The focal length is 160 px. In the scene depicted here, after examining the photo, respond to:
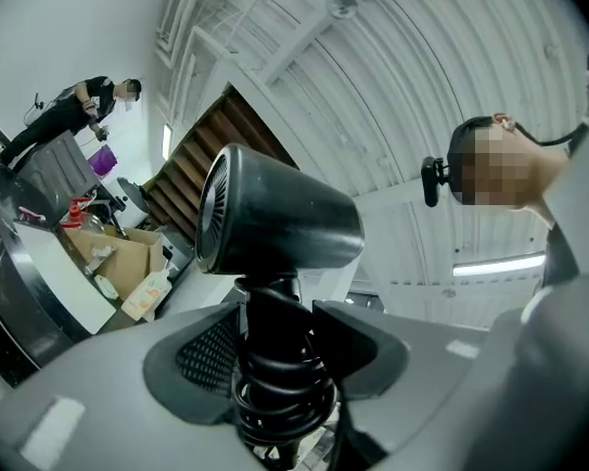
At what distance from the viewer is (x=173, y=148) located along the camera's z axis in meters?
2.545

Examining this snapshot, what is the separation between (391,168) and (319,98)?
997mm

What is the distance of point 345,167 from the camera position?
171.5 cm

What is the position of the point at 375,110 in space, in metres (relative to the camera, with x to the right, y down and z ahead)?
(0.741, -1.084, 1.148)

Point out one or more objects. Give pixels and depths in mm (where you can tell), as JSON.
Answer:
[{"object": "matte black plastic hair dryer", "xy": [273, 216], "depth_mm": 96}, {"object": "coiled black cord", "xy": [277, 390]}]

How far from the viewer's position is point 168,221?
7.356 ft

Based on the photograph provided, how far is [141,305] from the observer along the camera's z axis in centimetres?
49.9

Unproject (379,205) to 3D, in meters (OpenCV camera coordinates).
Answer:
(0.985, -0.336, 1.790)

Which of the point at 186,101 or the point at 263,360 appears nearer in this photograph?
the point at 263,360

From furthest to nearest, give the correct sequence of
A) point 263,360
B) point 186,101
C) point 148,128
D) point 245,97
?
1. point 148,128
2. point 186,101
3. point 245,97
4. point 263,360

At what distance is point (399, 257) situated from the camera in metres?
2.249

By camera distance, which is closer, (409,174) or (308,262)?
(308,262)

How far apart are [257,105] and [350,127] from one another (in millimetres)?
959

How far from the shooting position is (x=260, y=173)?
3.63 inches

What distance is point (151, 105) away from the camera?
1.714m

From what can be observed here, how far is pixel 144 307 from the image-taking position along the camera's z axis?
508 millimetres

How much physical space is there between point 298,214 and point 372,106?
1670 mm

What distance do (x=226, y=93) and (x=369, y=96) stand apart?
152.8 cm
